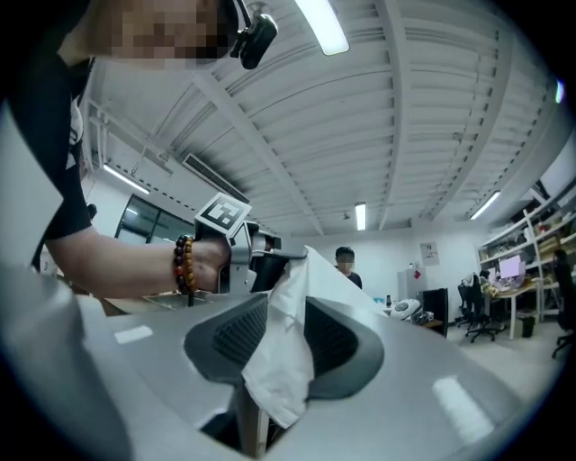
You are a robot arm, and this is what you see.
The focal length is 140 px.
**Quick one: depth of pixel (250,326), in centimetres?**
8.0cm

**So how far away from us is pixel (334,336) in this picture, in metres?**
0.065m

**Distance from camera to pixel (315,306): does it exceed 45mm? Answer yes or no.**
yes

